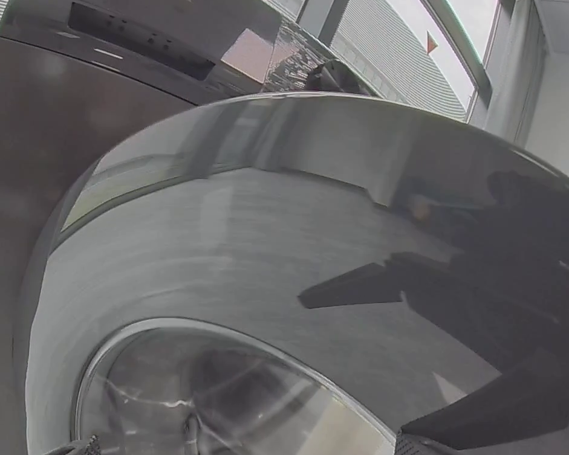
Say the depth of the point at <484, 63>. ~75.4 inches
Estimate the camera's range to the point at <26, 176>. ~7.5 inches
What's the length of the vector from the point at <484, 63> to the point at <403, 90>? ~40.4 inches
What's the extra depth of the point at <403, 90> beyond the point at <268, 86>? ~47.6 inches
What's the z-distance of the point at <62, 154> from the camera? ~8.0 inches
Straight-line distance, the point at <26, 176> to the point at <62, 154>? ~1.3 inches
